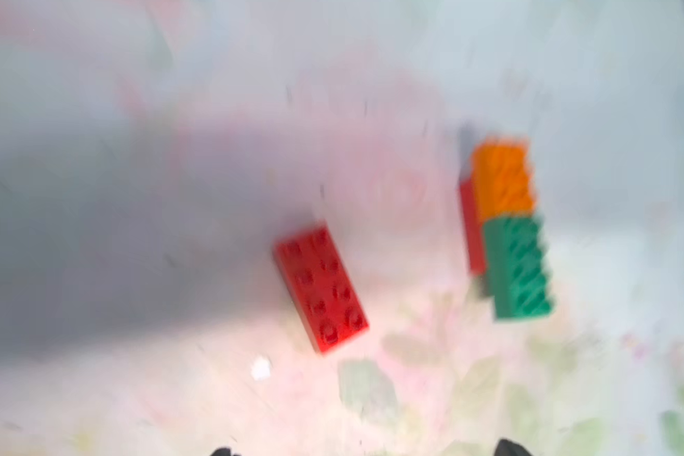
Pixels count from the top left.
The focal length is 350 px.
> After turning this image 90 degrees to the right, is the orange brick at column 500, row 177 in the bottom or top half?
bottom
> Moving a pointer rightward across the image, is the orange brick at column 500, row 177 reached after the long red lego brick at column 307, row 257?
yes
